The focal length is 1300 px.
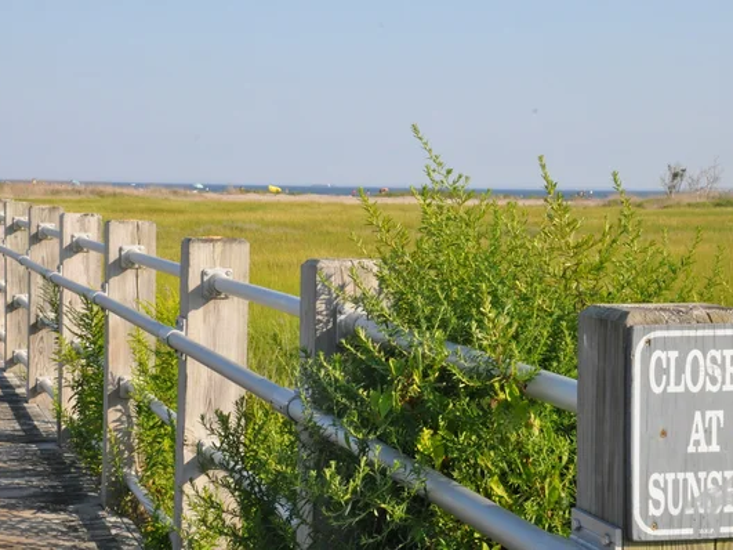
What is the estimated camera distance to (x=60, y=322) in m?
6.64

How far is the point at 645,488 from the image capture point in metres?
1.57

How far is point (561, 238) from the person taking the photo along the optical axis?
2428mm

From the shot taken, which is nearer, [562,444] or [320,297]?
[562,444]

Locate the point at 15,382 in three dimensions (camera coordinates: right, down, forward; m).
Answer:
(-2.35, 0.72, 8.71)

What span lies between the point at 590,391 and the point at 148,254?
374cm

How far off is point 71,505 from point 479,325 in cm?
348

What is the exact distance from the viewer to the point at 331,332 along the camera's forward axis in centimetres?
283

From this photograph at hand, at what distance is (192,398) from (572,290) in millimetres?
1964

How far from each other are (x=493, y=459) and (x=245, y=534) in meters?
1.13

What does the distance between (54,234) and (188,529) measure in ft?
12.4

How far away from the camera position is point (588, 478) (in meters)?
1.66

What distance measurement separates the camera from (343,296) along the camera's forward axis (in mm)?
2699

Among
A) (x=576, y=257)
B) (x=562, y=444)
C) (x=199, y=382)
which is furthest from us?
(x=199, y=382)

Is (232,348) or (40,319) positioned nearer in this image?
(232,348)

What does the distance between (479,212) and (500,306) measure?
44 cm

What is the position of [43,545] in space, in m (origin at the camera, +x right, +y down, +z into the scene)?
(-1.17, 0.98, 4.71)

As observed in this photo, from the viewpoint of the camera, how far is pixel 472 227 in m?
2.60

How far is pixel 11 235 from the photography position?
9027mm

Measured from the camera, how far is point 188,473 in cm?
413

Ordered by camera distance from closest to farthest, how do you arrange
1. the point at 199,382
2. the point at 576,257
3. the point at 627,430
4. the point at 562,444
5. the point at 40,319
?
the point at 627,430 → the point at 562,444 → the point at 576,257 → the point at 199,382 → the point at 40,319

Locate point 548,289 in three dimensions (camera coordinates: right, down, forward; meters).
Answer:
(0.33, 0.03, 2.37)

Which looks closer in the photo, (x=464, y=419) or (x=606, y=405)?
(x=606, y=405)
